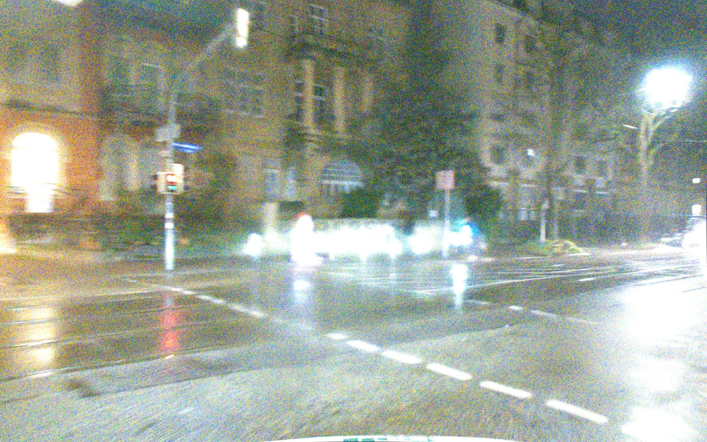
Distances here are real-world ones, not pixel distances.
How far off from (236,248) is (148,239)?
323 centimetres

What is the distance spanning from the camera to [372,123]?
35000 mm

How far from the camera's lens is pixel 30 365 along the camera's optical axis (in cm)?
592

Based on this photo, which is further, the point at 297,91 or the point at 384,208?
the point at 384,208

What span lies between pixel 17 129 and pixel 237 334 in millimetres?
19244

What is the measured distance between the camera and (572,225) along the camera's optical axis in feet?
126

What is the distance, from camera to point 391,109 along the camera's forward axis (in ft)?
94.4

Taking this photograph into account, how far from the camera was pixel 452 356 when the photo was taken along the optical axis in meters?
6.79

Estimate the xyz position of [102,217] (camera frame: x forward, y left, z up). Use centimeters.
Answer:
(2471, 1066, 0)

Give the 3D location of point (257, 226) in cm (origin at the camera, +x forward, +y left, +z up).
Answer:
(2325, 399, -34)

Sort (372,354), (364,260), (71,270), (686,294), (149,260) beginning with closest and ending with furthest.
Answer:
1. (372,354)
2. (686,294)
3. (71,270)
4. (149,260)
5. (364,260)

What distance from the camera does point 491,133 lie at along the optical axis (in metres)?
42.4

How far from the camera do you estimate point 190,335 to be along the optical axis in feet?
24.0

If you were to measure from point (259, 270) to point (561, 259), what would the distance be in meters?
16.4

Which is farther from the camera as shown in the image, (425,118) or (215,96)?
(425,118)

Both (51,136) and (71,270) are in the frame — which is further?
(51,136)

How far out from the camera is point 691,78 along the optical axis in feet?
115

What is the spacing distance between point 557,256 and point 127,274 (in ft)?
66.3

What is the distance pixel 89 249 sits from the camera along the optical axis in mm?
20273

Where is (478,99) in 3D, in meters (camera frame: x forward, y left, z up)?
(42.08, -8.45, 7.94)

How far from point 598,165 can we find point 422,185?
3206 centimetres

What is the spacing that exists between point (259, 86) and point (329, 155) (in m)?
4.79

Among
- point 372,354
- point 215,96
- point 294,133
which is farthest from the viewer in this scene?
point 294,133
